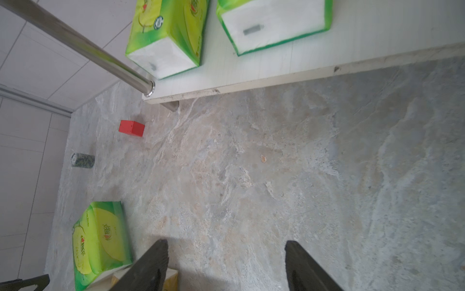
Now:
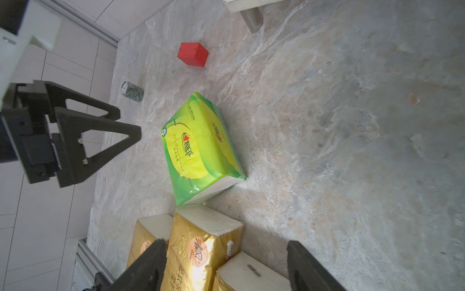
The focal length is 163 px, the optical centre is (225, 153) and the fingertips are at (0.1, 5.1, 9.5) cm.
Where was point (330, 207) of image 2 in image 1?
[232, 243]
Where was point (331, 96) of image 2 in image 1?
[223, 158]
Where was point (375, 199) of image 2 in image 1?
[255, 231]
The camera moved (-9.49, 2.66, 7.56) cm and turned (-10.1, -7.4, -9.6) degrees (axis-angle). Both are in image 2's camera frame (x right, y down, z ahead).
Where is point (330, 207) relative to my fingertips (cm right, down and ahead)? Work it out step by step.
Match in image 1: (232, 243)
Lens distortion: small
With the camera's turn undone = (232, 243) rotated by (10.1, 7.4, 9.6) degrees = (240, 211)
Parallax in x = 240 − 330 = -90 px
Pixels from centre = 240 − 225 = 15 px
Depth = (focal length × move right − pixels from centre × move ahead) ÷ parallax = (163 × (-9.49) − 15 × 7.56) ÷ (-90) = (-1546.87 − 113.4) ÷ (-90) = -1660.27 ÷ (-90) = 18.4 cm
Right of the camera ≈ 11.9 cm
Down from the camera ≈ 5.6 cm
From the fingertips = (right, down, depth) − fingertips = (11.9, 5.6, 18.4) − (0.1, 5.1, 9.5) = (11.8, 0.5, 8.9) cm
Between the fingers? no
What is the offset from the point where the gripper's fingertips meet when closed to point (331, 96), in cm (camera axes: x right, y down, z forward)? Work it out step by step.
Match in image 1: (223, 158)
Lens distortion: small
With the camera's turn undone = (223, 158) rotated by (10.1, 7.4, 9.6) degrees = (246, 131)
Parallax in x = 246 − 331 = -85 px
Pixels from centre = 246 − 225 = 21 px
Depth = (focal length × move right − pixels from centre × move ahead) ÷ parallax = (163 × (-9.49) − 21 × 7.56) ÷ (-85) = (-1546.87 − 158.76) ÷ (-85) = -1705.63 ÷ (-85) = 20.1 cm
Right of the camera ≈ 13.2 cm
Down from the camera ≈ -6.6 cm
From the fingertips = (right, down, depth) − fingertips = (13.2, -6.6, 20.1) − (0.1, 5.1, 9.5) = (13.1, -11.7, 10.6) cm
Between the fingers? no
